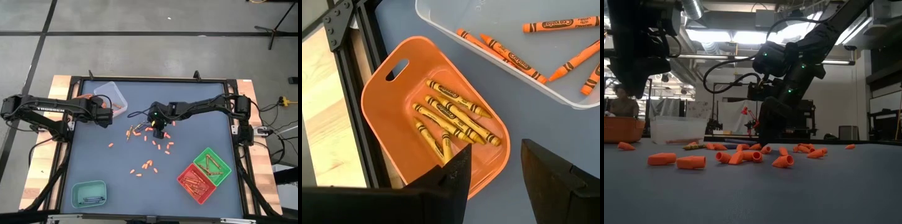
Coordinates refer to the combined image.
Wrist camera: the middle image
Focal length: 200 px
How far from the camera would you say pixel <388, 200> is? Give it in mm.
Roughly 35 mm.
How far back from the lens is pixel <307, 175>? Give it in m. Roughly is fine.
Roughly 0.35 m.
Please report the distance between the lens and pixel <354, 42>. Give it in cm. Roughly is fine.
Roughly 32 cm.
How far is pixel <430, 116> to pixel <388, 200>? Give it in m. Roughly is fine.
Roughly 0.21 m.
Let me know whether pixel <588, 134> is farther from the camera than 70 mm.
Yep.
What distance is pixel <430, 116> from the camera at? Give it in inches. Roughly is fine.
Roughly 10 in.
